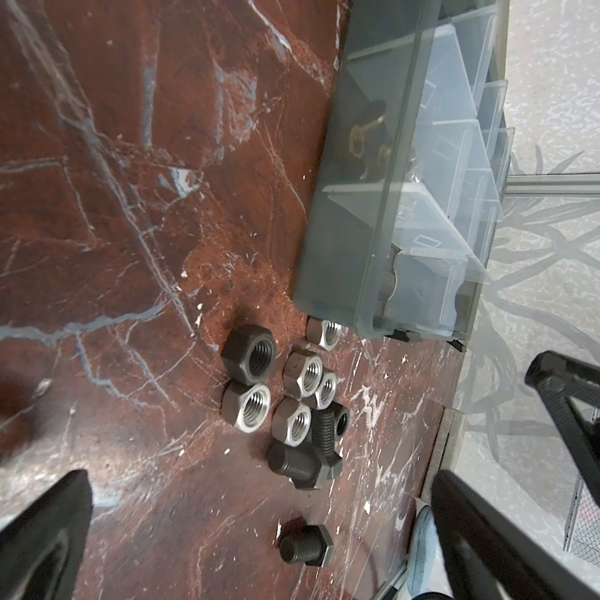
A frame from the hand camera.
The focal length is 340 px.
In the pointing direction, the distance still to close between the jaws and the shiny silver hex nut @ (304, 365) is 9.6 centimeters.
In the pointing direction, the distance still to close between the jaws and the dark hex nut @ (251, 344) is 6.7 centimeters.
Relative to the gripper, the shiny silver hex nut @ (304, 365) is on the right.
Lining up the fingers on the dark hex nut @ (251, 344) means moving them 0.4 centimeters to the left and 0.2 centimeters up.
